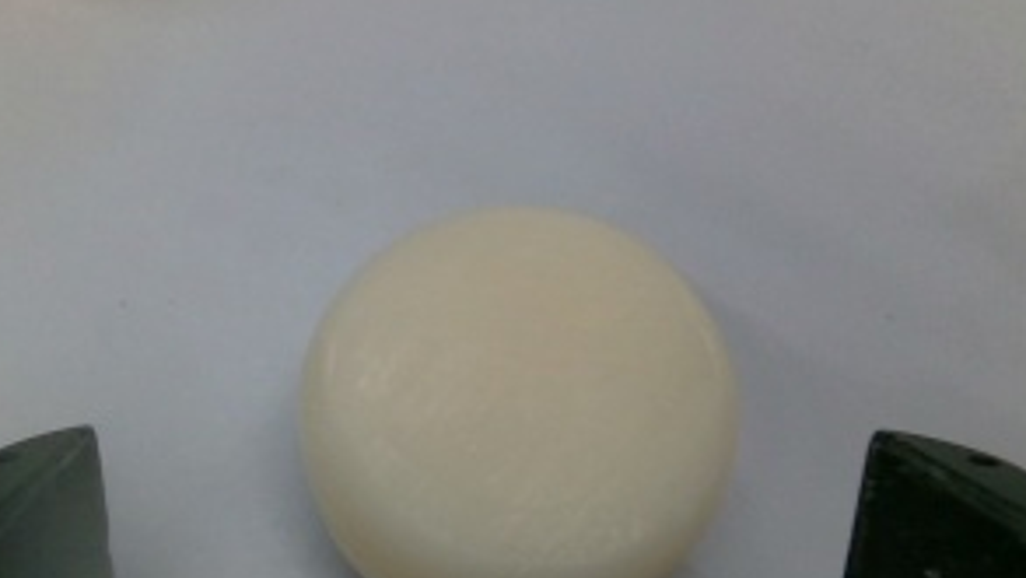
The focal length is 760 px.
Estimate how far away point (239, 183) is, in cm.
17.0
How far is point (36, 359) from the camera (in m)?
0.158
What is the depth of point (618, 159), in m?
0.165
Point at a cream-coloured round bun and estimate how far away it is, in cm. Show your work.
Pixel: (523, 383)
Edge pixels: (302, 420), (737, 420)
Size in the image = 737 - 302 = 435 px
Physical size ~ 6.2 cm
Depth = focal length * physical size / size in the image = 760 * 6.2 / 435 = 10.8 cm
